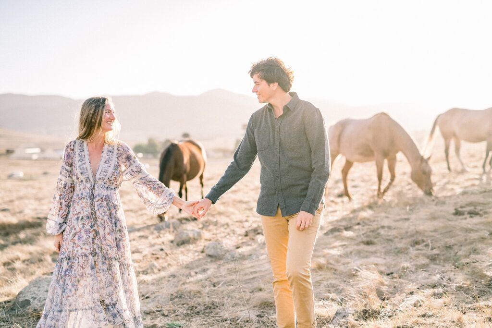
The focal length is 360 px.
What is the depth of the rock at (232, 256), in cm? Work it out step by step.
Edges: (223, 257), (241, 256)
True span ≈ 26.7 cm
Apparent span = √((241 − 223)² + (257 − 256)²) = 18 px
Distance = focal length × true span / apparent span = 360 × 26.7 / 18 = 534.0 cm
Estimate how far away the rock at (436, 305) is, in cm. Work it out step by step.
Edges: (429, 304), (444, 304)
True span ≈ 13.4 cm
Apparent span = 444 − 429 = 15 px
Distance = focal length × true span / apparent span = 360 × 13.4 / 15 = 321.6 cm
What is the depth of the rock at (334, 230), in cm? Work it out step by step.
Edges: (323, 233), (344, 228)
True span ≈ 39.0 cm
Apparent span = √((344 − 323)² + (233 − 228)²) = 22 px
Distance = focal length × true span / apparent span = 360 × 39.0 / 22 = 638.2 cm
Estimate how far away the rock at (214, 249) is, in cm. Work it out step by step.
Edges: (204, 250), (225, 250)
True span ≈ 33.9 cm
Apparent span = 225 − 204 = 21 px
Distance = focal length × true span / apparent span = 360 × 33.9 / 21 = 581.1 cm
